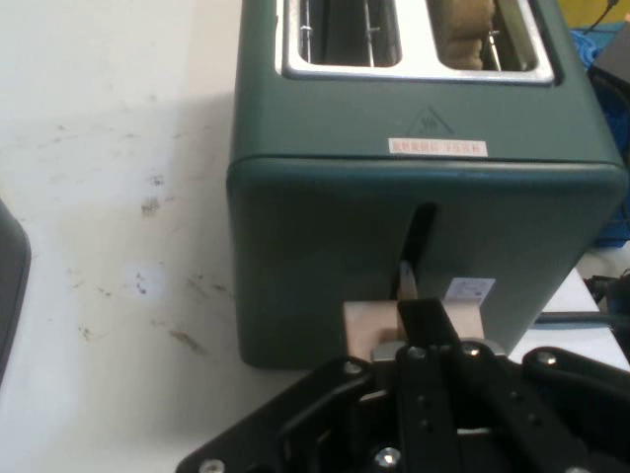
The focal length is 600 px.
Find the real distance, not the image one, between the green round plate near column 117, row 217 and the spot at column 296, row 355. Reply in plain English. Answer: I can't answer that: there isn't a green round plate in the photo.
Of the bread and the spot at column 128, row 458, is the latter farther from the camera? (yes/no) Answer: Yes.
